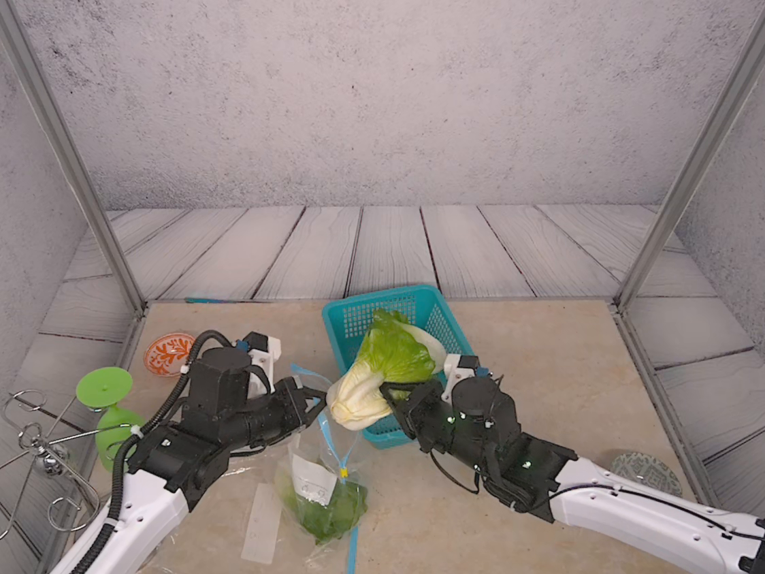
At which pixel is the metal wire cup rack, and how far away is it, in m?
(43, 443), 0.646 m
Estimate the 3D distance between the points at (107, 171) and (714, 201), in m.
1.168
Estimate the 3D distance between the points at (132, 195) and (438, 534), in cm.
88.6
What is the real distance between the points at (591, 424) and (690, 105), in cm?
61.3
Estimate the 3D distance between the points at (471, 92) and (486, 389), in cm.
58.7
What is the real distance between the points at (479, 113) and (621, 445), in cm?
68.0
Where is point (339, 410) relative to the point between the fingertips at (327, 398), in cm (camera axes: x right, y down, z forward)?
1.9, 1.2, -3.3
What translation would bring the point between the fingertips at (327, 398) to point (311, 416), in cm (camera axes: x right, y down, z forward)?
-1.9, 1.7, -5.5
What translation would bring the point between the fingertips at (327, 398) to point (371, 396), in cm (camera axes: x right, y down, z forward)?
6.4, -0.4, -1.0
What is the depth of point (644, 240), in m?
1.137
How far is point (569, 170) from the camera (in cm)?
102.1
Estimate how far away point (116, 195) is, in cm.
105.4
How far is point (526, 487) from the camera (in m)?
0.566
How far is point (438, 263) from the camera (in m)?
1.200
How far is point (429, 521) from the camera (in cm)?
89.5
